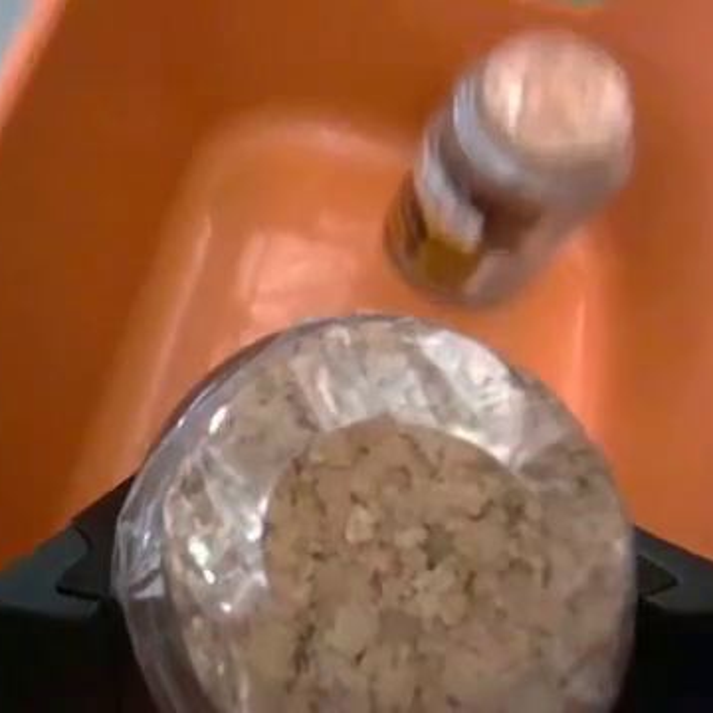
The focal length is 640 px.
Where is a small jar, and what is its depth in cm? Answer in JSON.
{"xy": [521, 165], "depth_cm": 13.6}
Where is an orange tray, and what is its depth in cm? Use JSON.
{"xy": [151, 218], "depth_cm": 16.9}
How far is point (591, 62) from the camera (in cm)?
14.0
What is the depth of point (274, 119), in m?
0.189
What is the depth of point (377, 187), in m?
0.194
